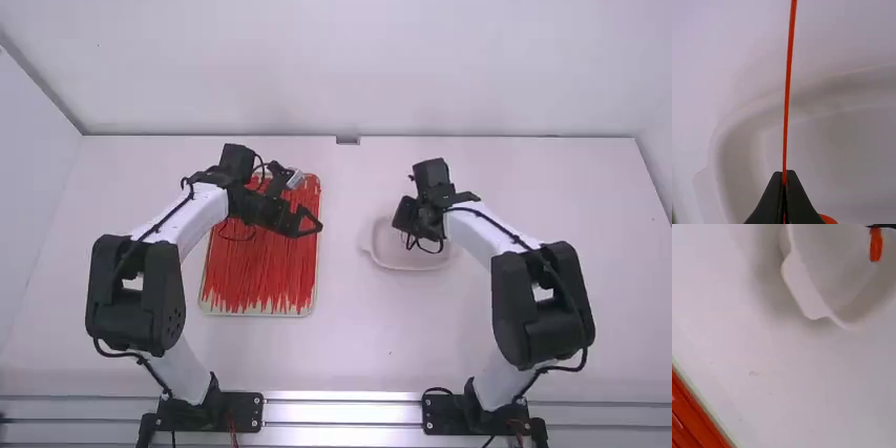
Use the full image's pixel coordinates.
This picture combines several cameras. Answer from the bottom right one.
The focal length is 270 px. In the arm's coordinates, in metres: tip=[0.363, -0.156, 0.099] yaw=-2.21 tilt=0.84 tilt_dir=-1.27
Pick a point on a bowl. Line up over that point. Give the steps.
Bowl: at (815, 293)
Where the gripper would land: (686, 406)
Offset right in the image ≈ 0.096 m
Offset up in the image ≈ 0.091 m
Image right, in the arm's axes = (cos(yaw), sin(yaw)) = (cos(-2.21), sin(-2.21)) = (-0.597, -0.803)
Image up, in the arm's axes = (-sin(yaw), cos(yaw)) = (0.803, -0.597)
Move = offset right * image right + offset up * image up = 0.096 * (-0.597, -0.803) + 0.091 * (0.803, -0.597) = (0.016, -0.131) m
Goal = tip + move = (0.363, -0.156) + (0.016, -0.131) = (0.379, -0.287) m
Length of the move = sqrt(0.016^2 + (-0.131)^2) = 0.132 m
Lined up to begin with (within 0.02 m)? 0.132 >= 0.02, so no
